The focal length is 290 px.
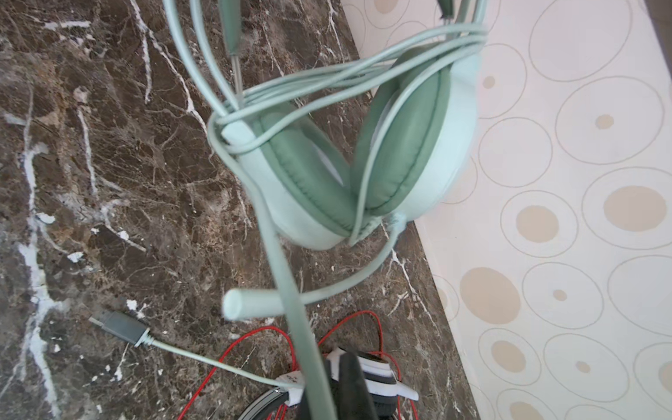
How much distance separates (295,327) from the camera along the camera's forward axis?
0.317 ft

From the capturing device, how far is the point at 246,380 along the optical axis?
337 mm

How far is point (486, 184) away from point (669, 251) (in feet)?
0.746

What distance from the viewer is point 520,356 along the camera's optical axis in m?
0.536

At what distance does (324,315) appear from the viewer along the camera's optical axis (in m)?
0.422

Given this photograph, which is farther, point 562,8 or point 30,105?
point 562,8

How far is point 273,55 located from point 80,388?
0.438 metres

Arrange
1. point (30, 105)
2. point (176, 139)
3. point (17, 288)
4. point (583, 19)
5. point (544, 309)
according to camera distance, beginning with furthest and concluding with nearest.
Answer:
point (544, 309), point (583, 19), point (176, 139), point (30, 105), point (17, 288)

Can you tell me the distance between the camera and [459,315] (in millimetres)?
601

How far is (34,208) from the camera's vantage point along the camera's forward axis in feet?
0.830

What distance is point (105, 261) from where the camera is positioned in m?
0.277

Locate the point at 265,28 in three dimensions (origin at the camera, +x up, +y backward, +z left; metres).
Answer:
(0.270, -0.456, 0.111)

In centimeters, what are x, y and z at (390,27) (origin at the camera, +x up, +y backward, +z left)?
(32.6, -54.8, -10.3)

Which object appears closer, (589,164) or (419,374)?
(589,164)

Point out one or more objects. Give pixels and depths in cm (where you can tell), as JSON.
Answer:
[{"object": "white-and-black headphones", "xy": [379, 375], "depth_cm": 35.0}, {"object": "ear cups", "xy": [392, 157]}]

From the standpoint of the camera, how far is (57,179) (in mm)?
266

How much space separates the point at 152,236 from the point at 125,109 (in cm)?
13.1

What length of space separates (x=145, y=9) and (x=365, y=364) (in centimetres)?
47.5
